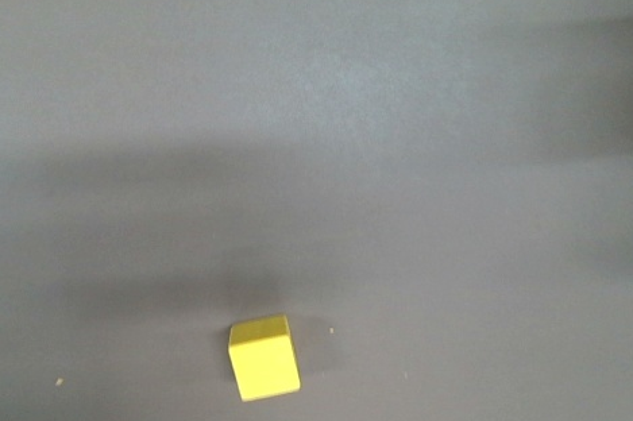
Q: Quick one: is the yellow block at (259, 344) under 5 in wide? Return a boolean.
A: true
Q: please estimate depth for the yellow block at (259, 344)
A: It's roughly 41.7 cm from the lens.
